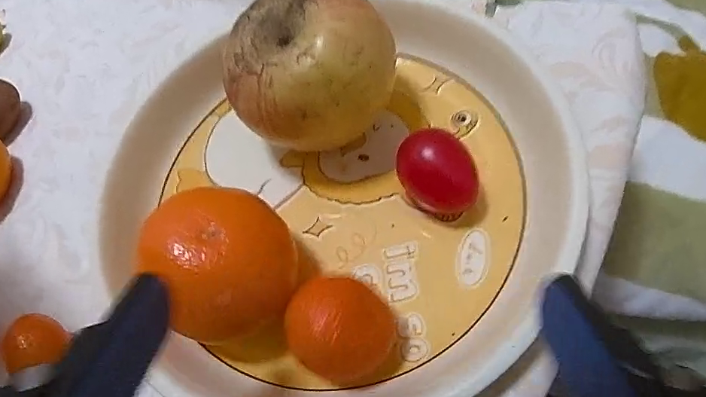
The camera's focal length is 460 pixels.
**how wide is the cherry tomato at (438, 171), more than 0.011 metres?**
yep

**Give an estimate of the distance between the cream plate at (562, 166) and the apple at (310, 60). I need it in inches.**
3.8 inches

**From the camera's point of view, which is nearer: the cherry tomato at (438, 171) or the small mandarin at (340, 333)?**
the small mandarin

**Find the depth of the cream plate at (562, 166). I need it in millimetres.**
154 millimetres

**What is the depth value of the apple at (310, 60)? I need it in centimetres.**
15.9 centimetres

